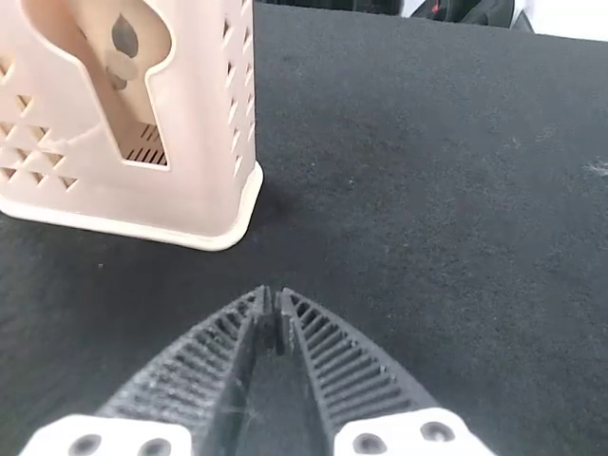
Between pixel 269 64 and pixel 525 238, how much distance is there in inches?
7.94

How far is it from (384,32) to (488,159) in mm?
141

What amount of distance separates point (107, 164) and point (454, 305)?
0.570 feet

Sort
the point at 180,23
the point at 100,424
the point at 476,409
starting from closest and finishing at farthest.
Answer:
1. the point at 100,424
2. the point at 180,23
3. the point at 476,409

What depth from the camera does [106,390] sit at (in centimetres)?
18.1

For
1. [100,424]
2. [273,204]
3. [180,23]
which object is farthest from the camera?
[273,204]

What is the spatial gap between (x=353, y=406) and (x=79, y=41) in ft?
0.501

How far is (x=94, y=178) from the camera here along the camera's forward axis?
20.6 centimetres

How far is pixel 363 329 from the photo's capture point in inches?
7.75

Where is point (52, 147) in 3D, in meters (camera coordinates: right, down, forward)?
(-0.110, -0.033, 0.193)

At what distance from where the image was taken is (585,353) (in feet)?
0.632

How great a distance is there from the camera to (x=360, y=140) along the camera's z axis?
266 mm

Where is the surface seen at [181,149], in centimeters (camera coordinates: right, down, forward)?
(-4.9, -3.1, 18.3)

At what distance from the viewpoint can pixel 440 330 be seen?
197mm

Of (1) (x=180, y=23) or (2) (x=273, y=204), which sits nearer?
(1) (x=180, y=23)

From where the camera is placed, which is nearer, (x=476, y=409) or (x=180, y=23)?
(x=180, y=23)

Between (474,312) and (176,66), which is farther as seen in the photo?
(474,312)

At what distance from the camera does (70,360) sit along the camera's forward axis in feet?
0.614

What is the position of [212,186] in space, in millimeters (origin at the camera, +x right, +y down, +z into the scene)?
(-41, -17, 204)

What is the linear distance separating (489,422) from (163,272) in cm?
15.9

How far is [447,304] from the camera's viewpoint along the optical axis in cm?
20.5

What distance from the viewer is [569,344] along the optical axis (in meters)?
0.195

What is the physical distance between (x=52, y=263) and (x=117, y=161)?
66 millimetres
